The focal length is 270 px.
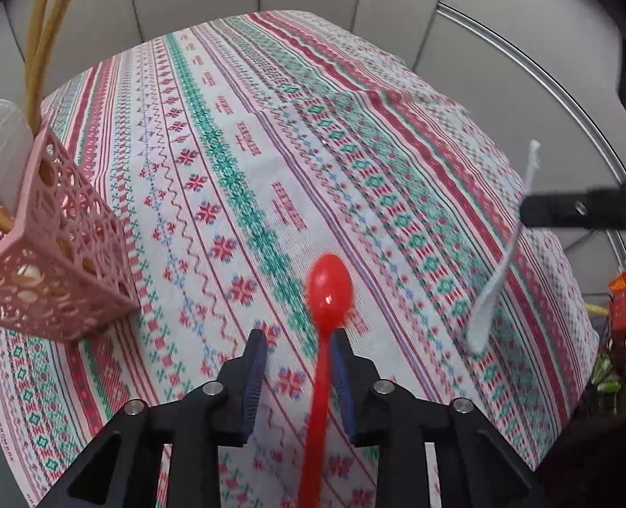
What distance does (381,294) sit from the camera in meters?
0.155

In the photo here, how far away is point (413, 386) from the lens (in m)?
0.134

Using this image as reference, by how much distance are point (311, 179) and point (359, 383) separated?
13.9 centimetres

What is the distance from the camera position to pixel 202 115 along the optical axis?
8.30 inches

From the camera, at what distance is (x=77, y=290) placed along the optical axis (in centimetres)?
8.3

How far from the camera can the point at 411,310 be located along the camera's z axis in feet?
0.504

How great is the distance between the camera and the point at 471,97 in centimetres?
58.5

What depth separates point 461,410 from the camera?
64mm

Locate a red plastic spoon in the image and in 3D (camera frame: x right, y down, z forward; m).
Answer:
(328, 288), at (0.008, 0.018, 0.138)

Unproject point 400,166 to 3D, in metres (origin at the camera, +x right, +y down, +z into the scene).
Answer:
(0.071, -0.072, 0.200)

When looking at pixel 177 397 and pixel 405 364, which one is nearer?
pixel 177 397

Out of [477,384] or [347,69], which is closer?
[477,384]

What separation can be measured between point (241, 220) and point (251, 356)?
9.1 centimetres

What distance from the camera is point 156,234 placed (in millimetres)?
151

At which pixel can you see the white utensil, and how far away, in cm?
(487, 306), 15.1 cm

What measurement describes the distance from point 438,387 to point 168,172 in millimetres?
236

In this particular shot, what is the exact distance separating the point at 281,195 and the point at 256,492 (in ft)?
0.602

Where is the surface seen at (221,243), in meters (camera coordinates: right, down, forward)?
(-0.055, -0.007, 0.154)

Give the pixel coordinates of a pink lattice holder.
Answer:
(60, 254)

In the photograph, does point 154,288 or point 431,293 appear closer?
point 154,288
